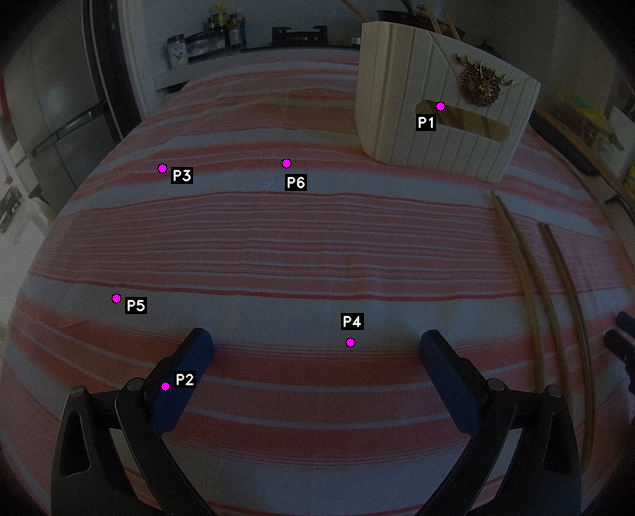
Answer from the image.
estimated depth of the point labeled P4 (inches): 4.3
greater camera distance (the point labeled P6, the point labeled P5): point labeled P6
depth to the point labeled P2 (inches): 2.5
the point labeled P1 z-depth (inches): 5.6
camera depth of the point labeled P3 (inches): 7.6
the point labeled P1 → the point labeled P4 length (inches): 7.0
